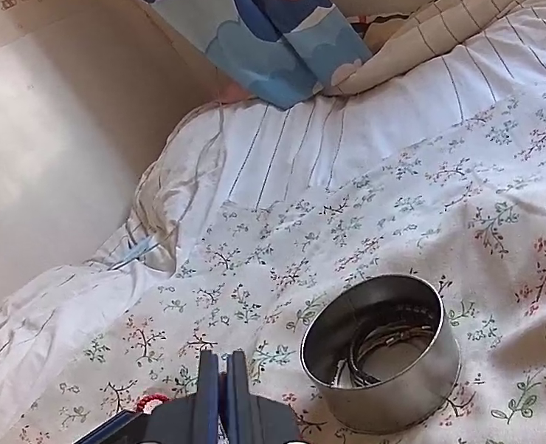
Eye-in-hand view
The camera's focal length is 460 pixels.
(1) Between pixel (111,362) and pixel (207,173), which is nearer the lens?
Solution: Pixel (111,362)
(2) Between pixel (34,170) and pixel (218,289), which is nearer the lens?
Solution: Pixel (218,289)
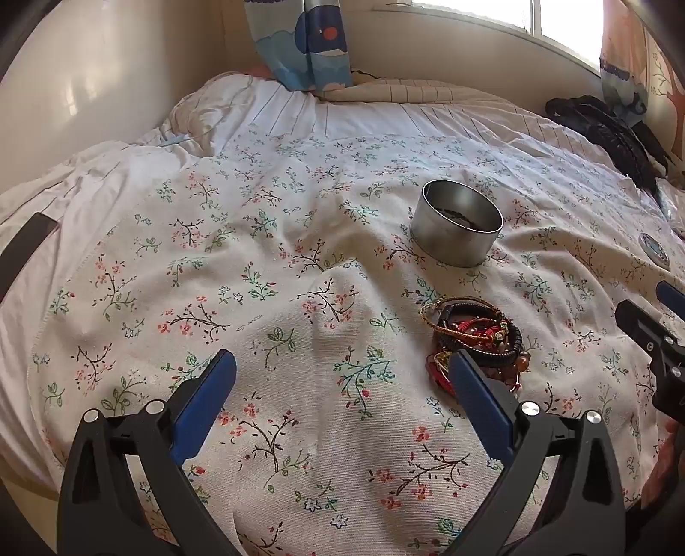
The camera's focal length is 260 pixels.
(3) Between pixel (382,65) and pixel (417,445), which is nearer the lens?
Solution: Pixel (417,445)
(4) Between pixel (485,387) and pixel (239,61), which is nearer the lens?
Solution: Pixel (485,387)
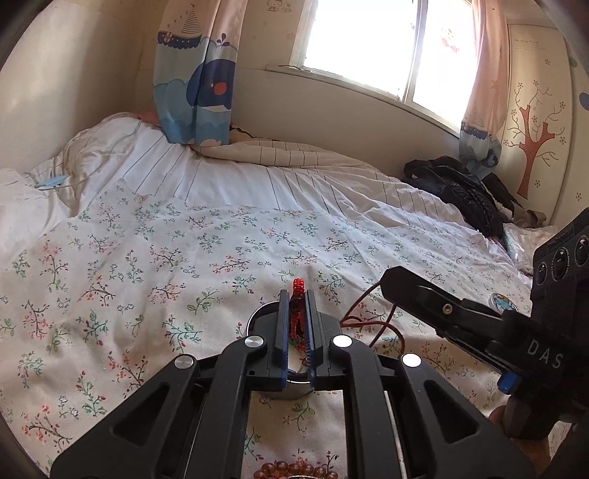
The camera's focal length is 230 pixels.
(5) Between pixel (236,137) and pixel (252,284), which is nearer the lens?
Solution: Pixel (252,284)
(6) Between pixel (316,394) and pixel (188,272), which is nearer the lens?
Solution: Pixel (316,394)
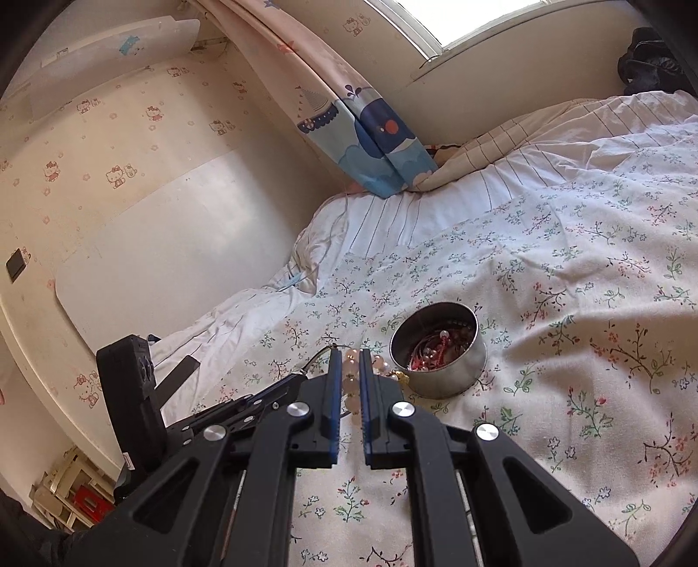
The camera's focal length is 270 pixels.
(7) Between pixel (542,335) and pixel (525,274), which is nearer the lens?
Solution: Pixel (542,335)
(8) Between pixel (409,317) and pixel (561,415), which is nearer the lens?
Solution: Pixel (561,415)
